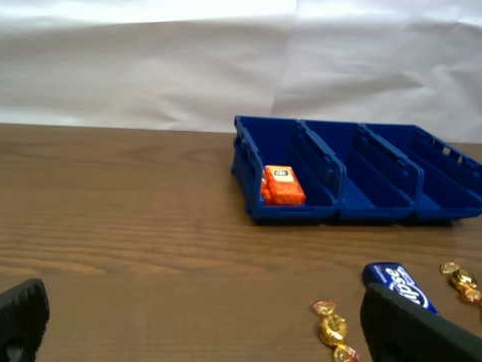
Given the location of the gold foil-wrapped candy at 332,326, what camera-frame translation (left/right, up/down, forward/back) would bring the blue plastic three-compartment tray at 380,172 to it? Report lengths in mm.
133 mm to the left / 137 mm down / 165 mm back
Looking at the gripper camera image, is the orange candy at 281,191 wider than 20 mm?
Yes
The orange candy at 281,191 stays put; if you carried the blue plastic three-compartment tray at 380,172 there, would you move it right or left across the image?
Left
